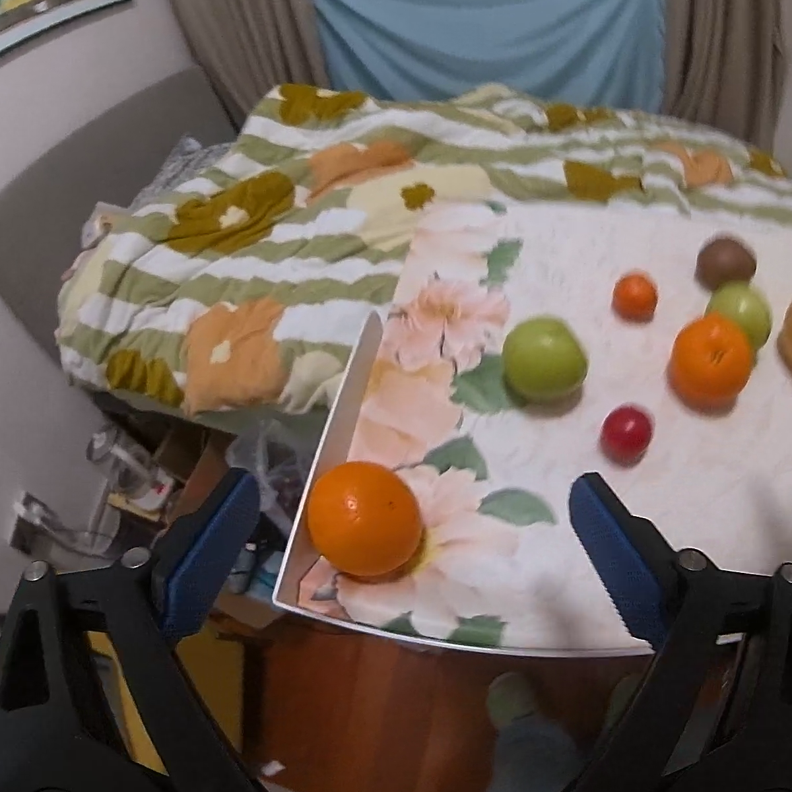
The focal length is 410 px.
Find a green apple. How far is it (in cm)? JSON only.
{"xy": [544, 359], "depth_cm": 21.9}
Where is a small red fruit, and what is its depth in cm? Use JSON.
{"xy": [624, 434], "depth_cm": 20.2}
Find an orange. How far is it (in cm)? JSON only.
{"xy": [365, 520], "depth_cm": 17.0}
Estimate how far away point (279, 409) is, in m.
0.602
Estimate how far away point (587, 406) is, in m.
0.241
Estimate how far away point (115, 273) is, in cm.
64.8
